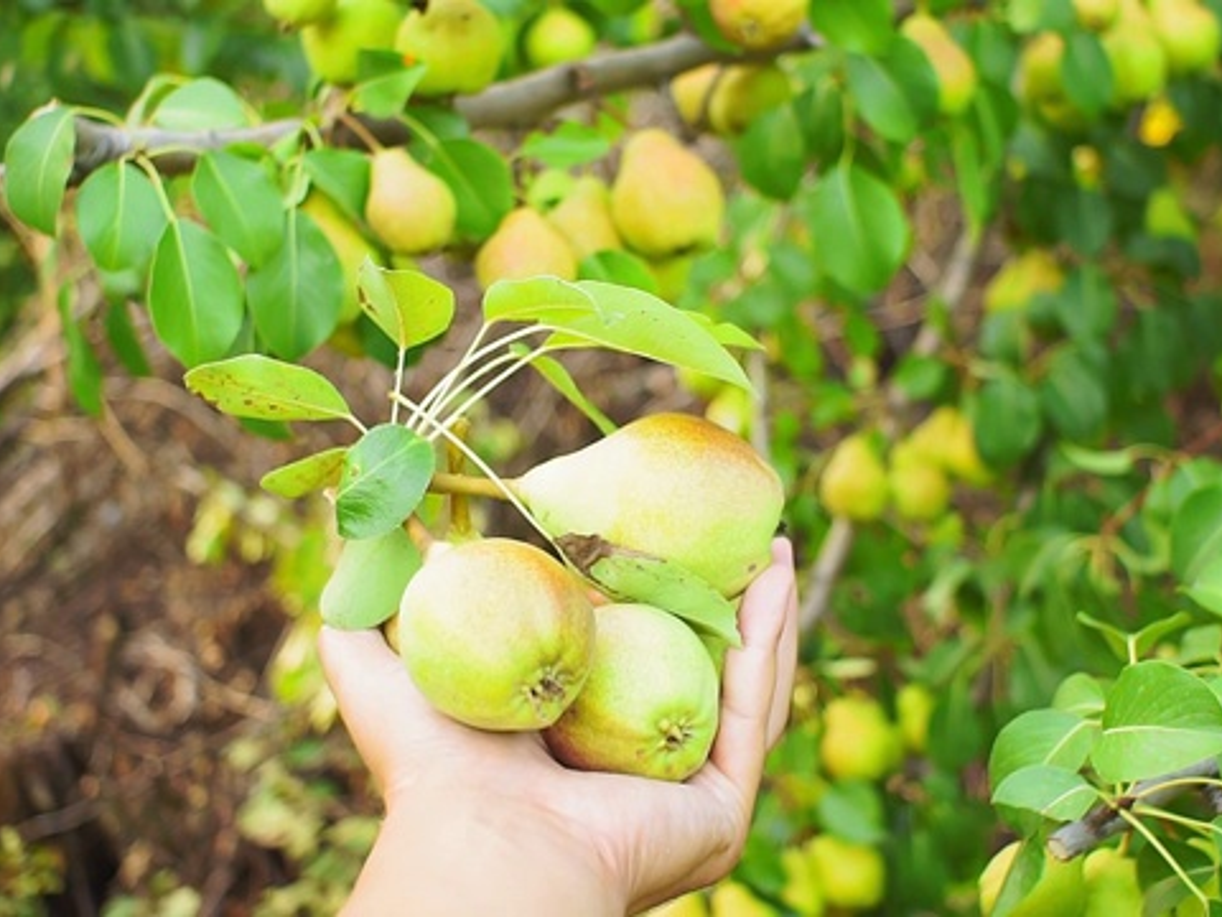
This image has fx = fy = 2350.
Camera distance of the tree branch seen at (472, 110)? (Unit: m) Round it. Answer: 0.98 m or so.
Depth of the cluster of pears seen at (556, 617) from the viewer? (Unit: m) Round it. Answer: That's 0.67 m.
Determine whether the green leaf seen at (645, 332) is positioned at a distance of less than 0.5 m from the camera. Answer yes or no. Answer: No.
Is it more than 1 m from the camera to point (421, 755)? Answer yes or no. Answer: No.
